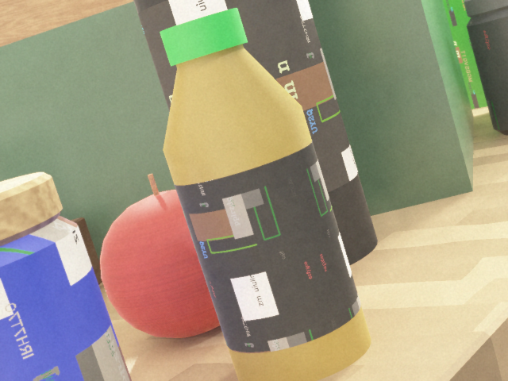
Along the camera's optical axis, how much farther is the spot at column 376, row 121 than the bottle @ column 258, row 209?
(A) 0.224 m
(B) 0.390 m
(C) 0.128 m
Answer:
A
Please tell me the depth of the spot at column 252, row 365 as seen from the camera.
(A) 0.156 m
(B) 0.326 m
(C) 1.429 m
(D) 0.683 m
Answer:
B
Depth of the spot at column 208, row 140 from the viewer?
(A) 0.307 m
(B) 0.631 m
Answer:
A
